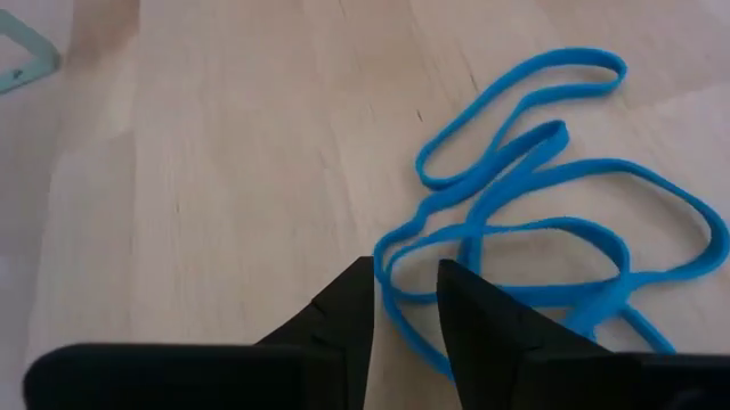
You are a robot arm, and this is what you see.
1. Pick the farther one: the spot at [472, 301] or the spot at [276, 303].
spot at [276, 303]
2. Depth to the spot at [665, 177], please. In centimetres, please. Number only.
11.4
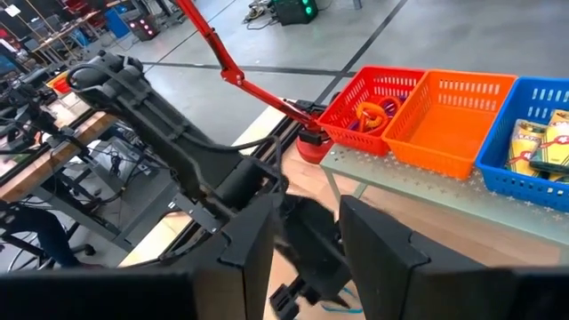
3. Pick the farther one: the spot at [121, 131] or the spot at [175, 75].
spot at [175, 75]
4. Depth to the spot at [203, 73], please. In centimetres, please. Number only.
376.7
